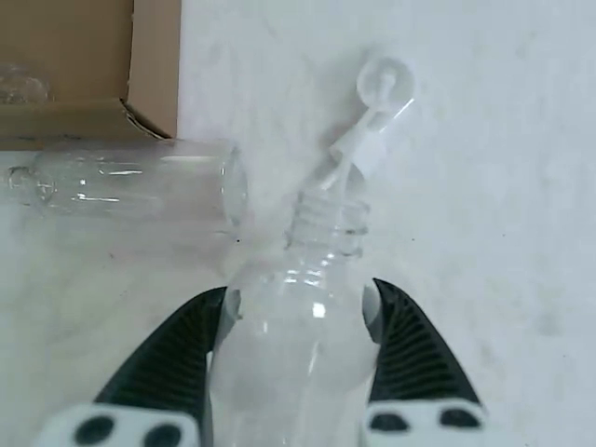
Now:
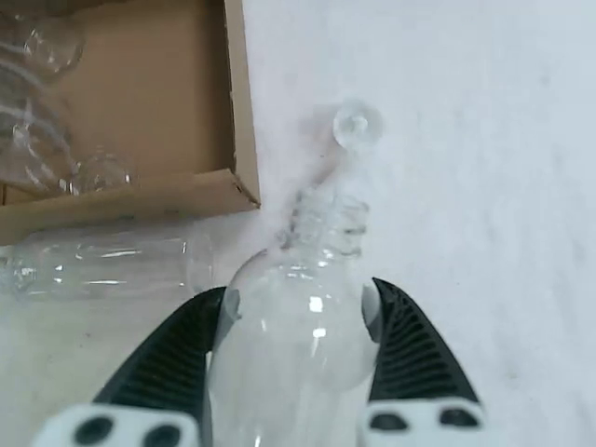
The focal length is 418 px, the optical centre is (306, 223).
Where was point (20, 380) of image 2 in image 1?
[39, 294]
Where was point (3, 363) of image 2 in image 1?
[21, 276]
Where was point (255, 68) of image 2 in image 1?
out of view
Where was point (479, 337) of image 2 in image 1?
[518, 290]
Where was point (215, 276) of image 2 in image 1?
[247, 205]
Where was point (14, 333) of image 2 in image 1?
[33, 247]
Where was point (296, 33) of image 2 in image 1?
out of view
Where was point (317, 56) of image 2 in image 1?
out of view
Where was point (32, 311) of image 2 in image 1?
[52, 226]
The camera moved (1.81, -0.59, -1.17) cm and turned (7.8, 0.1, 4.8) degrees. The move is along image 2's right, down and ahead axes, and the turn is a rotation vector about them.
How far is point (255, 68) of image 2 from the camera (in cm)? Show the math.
In image 1: out of view, so can't triangulate
Estimated depth ≈ 23.8 cm
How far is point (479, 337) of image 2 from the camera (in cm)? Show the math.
In image 1: (518, 290)
Lens distortion: small
With the camera's turn undone = (518, 290) rotated by (-7.8, -0.1, -4.8) degrees = (531, 331)
Shift in x = 531 − 479 = 52 px
Pixels from centre = 531 − 306 = 225 px
Depth = (focal length × move right − pixels from centre × move ahead) ÷ shift = (418 × 1.81 − 225 × (-1.17)) ÷ 52 = (756.58 − (-263.25)) ÷ 52 = 1019.83 ÷ 52 = 19.6 cm
